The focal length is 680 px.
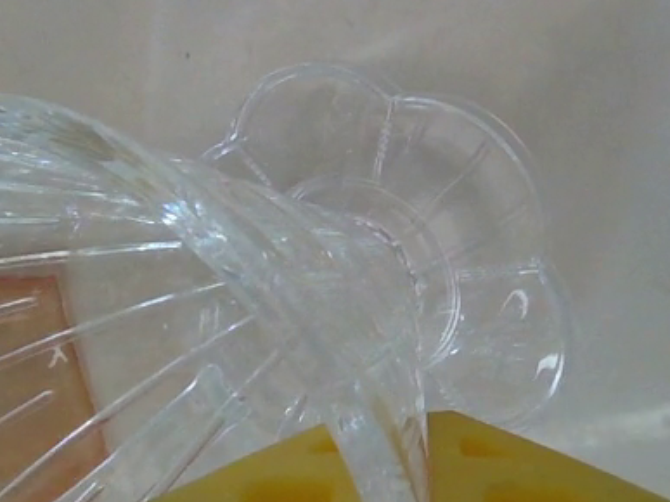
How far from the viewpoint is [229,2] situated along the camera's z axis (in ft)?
0.555

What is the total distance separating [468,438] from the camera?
0.082m

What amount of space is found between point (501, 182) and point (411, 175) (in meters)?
0.022

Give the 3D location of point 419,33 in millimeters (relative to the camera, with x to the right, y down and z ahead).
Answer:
(20, -51, 154)

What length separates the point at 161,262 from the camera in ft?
0.594

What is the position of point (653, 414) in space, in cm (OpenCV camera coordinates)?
(7.6, 3.9, 15.9)

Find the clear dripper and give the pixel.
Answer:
(149, 307)

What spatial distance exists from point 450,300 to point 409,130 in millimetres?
43

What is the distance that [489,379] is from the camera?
0.169 metres

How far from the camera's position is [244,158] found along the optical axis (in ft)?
0.584

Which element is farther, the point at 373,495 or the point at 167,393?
the point at 167,393

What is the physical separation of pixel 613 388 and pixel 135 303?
0.406 feet

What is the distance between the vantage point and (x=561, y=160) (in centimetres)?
15.0

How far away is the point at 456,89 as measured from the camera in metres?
0.155

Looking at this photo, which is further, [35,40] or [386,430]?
[35,40]

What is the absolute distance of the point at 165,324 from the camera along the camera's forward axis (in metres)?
0.187

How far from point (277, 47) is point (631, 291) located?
0.103 metres

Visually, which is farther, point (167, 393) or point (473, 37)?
point (167, 393)
